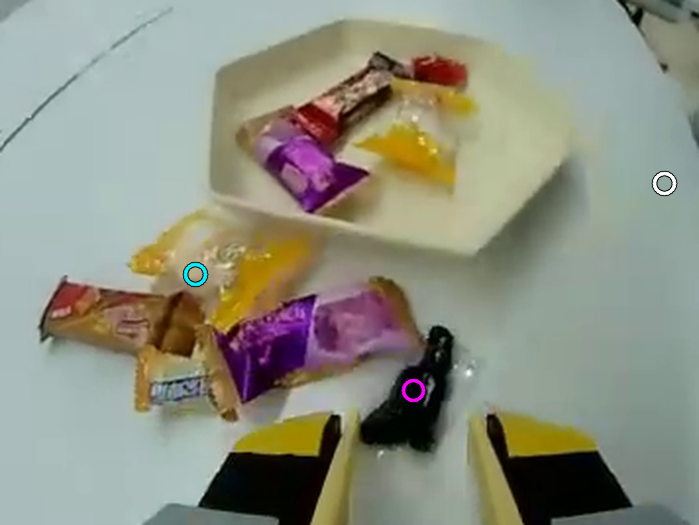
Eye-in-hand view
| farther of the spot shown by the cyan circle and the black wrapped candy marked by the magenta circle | The spot shown by the cyan circle |
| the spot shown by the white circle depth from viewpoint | 8.7 in |
